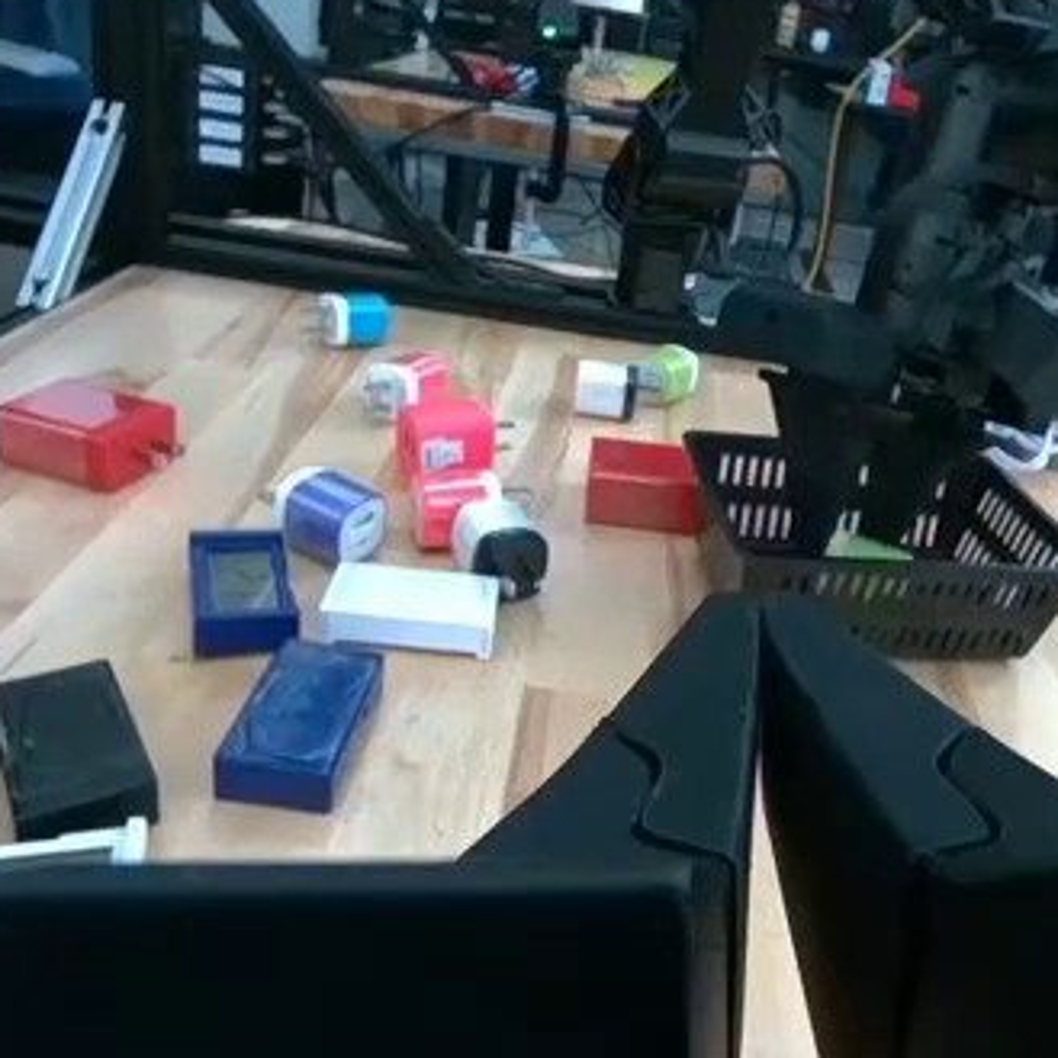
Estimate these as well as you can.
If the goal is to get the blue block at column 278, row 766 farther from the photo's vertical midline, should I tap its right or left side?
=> right
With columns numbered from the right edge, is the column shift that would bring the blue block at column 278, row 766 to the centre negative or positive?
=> negative
